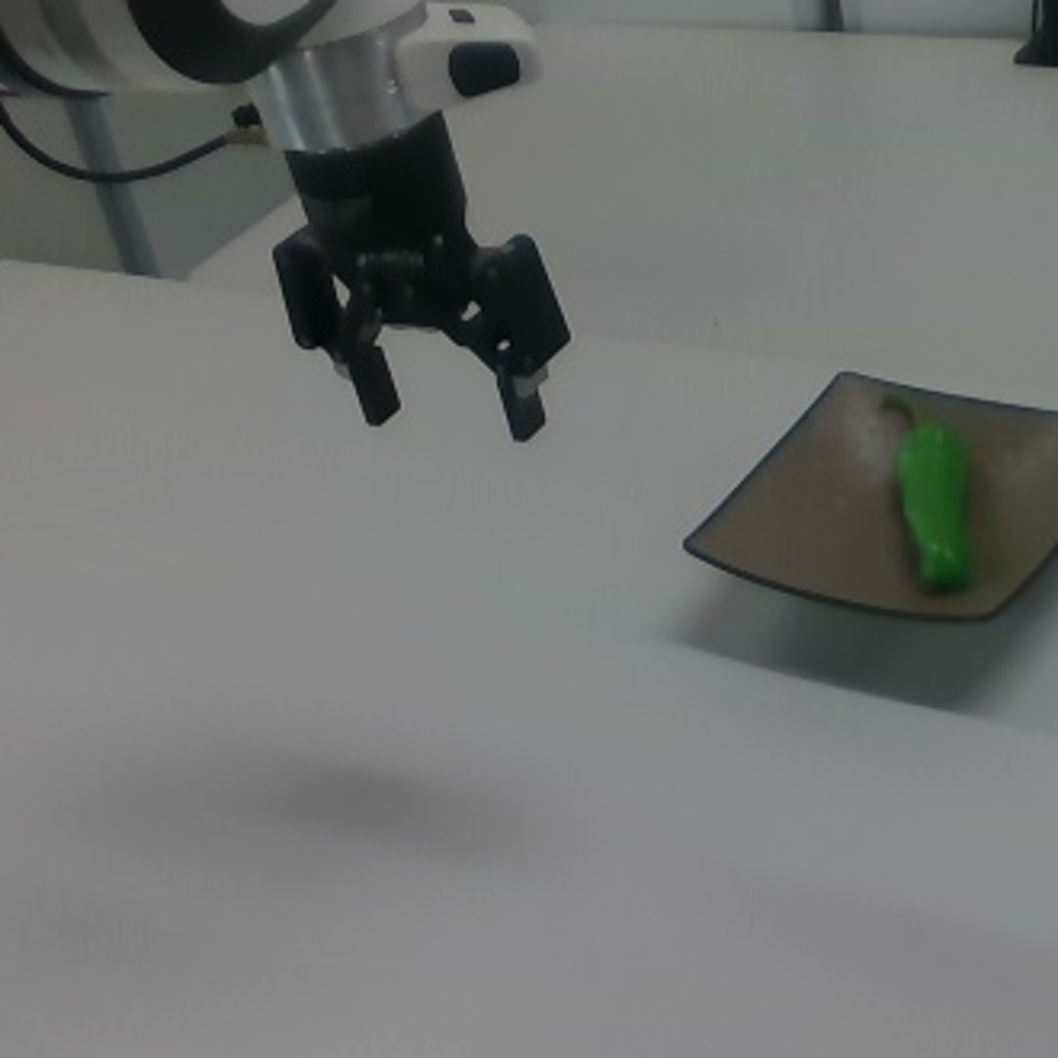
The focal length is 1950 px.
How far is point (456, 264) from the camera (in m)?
0.92
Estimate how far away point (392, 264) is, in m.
0.93
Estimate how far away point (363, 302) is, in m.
0.94
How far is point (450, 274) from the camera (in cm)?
91.7
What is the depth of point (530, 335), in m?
0.92
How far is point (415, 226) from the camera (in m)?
0.90
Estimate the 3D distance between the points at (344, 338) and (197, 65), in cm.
23.1
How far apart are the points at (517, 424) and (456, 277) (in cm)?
8.1
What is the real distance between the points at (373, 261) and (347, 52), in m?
0.12
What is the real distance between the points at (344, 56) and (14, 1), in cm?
13.8
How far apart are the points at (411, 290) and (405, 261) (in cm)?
1.5
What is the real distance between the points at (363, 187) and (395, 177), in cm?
1.5
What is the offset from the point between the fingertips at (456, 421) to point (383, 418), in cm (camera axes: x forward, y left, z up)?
1.6, 4.1, 0.2
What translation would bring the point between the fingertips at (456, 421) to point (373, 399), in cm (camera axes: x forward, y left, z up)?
0.8, 4.4, 1.2
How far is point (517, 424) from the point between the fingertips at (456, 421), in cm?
5.1
